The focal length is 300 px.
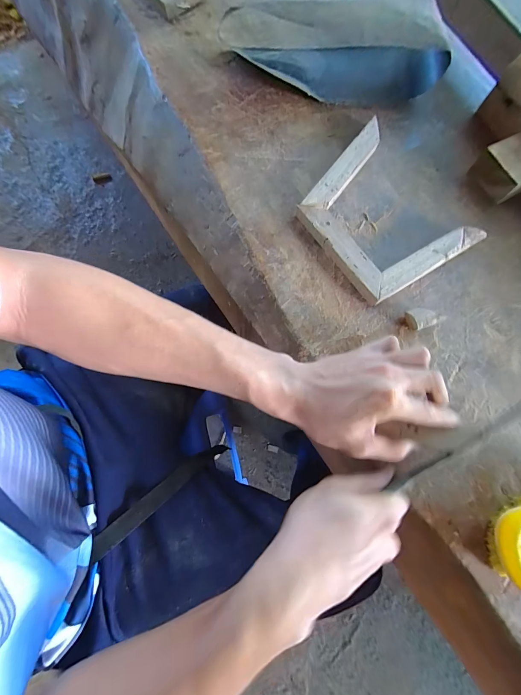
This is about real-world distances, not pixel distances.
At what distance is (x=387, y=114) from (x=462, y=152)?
0.362 ft

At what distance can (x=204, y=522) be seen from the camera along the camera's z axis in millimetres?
399

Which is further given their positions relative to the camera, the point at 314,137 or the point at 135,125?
the point at 135,125

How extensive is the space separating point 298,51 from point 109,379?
53.3cm

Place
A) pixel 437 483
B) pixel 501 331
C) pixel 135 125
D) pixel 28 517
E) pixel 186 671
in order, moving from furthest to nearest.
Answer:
pixel 135 125
pixel 501 331
pixel 437 483
pixel 28 517
pixel 186 671

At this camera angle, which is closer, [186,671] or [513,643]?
[186,671]

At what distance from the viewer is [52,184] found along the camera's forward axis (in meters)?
1.20

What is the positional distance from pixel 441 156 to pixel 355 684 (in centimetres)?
126.5

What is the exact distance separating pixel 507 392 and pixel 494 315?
0.09m

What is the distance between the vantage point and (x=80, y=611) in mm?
318

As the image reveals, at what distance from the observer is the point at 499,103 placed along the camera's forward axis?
1.230ft

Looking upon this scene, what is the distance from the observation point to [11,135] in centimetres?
125.3

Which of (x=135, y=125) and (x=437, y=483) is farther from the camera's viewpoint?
(x=135, y=125)

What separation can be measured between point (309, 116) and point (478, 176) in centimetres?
22.7

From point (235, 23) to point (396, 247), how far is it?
39.4 cm

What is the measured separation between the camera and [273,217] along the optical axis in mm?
352

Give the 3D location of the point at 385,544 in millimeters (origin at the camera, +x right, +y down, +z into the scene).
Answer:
(97, 153, 229)

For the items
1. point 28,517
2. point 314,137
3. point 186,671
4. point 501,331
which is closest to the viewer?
point 186,671

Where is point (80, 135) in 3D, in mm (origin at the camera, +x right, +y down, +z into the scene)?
(-789, -927, 1295)

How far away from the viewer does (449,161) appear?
385 millimetres

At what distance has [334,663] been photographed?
827 millimetres

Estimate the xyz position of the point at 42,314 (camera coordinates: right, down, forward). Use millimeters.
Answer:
(-169, -26, 228)

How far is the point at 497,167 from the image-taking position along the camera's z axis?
350mm
